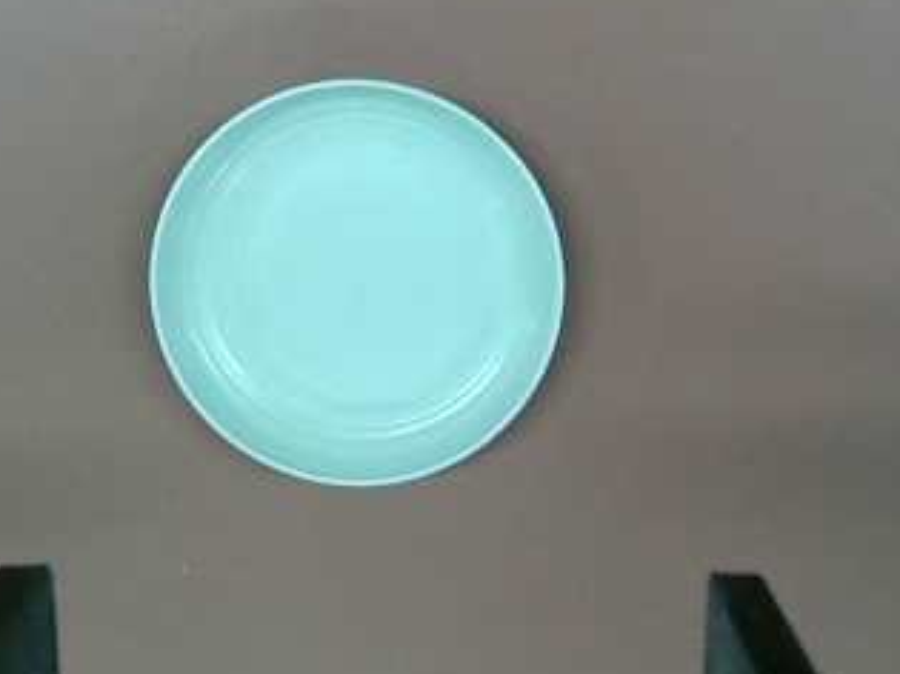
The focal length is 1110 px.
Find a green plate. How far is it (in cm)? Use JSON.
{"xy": [358, 281], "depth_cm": 55.2}
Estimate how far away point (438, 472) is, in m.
0.567
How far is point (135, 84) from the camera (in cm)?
54.8
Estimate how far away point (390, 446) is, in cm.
55.4
